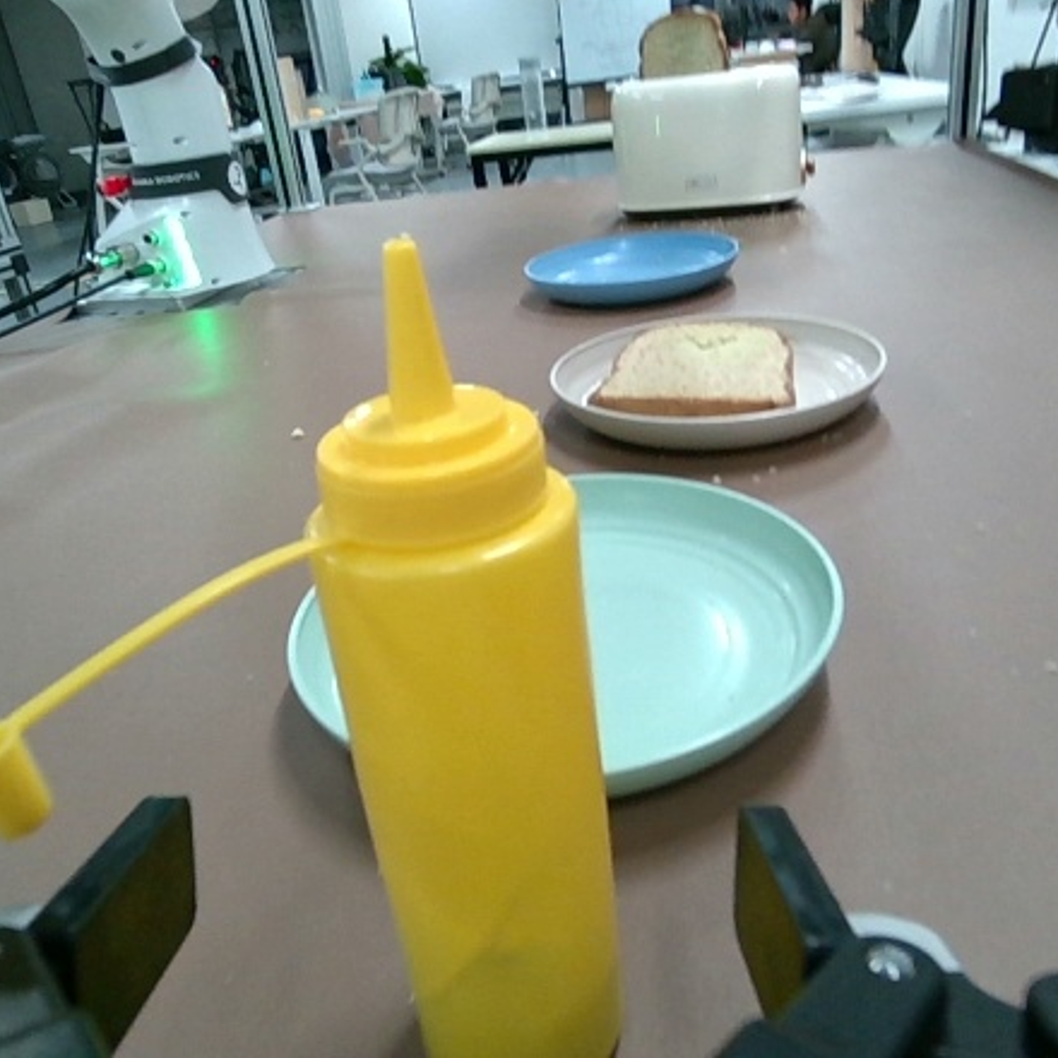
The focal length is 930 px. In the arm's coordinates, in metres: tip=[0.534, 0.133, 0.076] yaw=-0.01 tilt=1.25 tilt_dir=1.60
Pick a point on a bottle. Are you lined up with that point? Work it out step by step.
Bottle: at (446, 563)
Spot straight below the gripper: (473, 823)
Error right in the picture ≈ 0.004 m
Error up in the picture ≈ -0.002 m
Picture right, in the arm's axes = (cos(yaw), sin(yaw)) = (cos(-0.01), sin(-0.01)) = (1.000, -0.010)
Picture up, in the arm's axes = (-sin(yaw), cos(yaw)) = (0.010, 1.000)
Move = error right × picture right + error up × picture up = 0.004 × (1.000, -0.010) + (-0.002) × (0.010, 1.000) = (0.004, -0.002) m
Goal = tip + move = (0.534, 0.133) + (0.004, -0.002) = (0.538, 0.131) m
Length of the move = √(0.004² + (-0.002)²) = 0.004 m
Lined up (within 0.02 m)? 0.004 < 0.02, so yes
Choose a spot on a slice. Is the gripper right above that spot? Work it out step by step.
Slice: at (698, 366)
Spot straight below the gripper: (473, 823)
Error right in the picture ≈ 0.108 m
Error up in the picture ≈ 0.420 m
Picture right, in the arm's axes = (cos(yaw), sin(yaw)) = (cos(-0.01), sin(-0.01)) = (1.000, -0.010)
Picture up, in the arm's axes = (-sin(yaw), cos(yaw)) = (0.010, 1.000)
Move = error right × picture right + error up × picture up = 0.108 × (1.000, -0.010) + 0.420 × (0.010, 1.000) = (0.112, 0.419) m
Goal = tip + move = (0.534, 0.133) + (0.112, 0.419) = (0.646, 0.552) m
Length of the move = √(0.112² + 0.419²) = 0.434 m
Lined up (within 0.02 m)? 0.434 ≥ 0.02, so no
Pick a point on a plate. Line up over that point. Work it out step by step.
Plate: at (712, 595)
Spot straight below the gripper: (473, 823)
Error right in the picture ≈ 0.072 m
Error up in the picture ≈ 0.186 m
Picture right, in the arm's axes = (cos(yaw), sin(yaw)) = (cos(-0.01), sin(-0.01)) = (1.000, -0.010)
Picture up, in the arm's axes = (-sin(yaw), cos(yaw)) = (0.010, 1.000)
Move = error right × picture right + error up × picture up = 0.072 × (1.000, -0.010) + 0.186 × (0.010, 1.000) = (0.074, 0.185) m
Goal = tip + move = (0.534, 0.133) + (0.074, 0.185) = (0.608, 0.318) m
Length of the move = √(0.074² + 0.185²) = 0.199 m
Lined up before moving (within 0.02 m)? 0.199 ≥ 0.02, so no
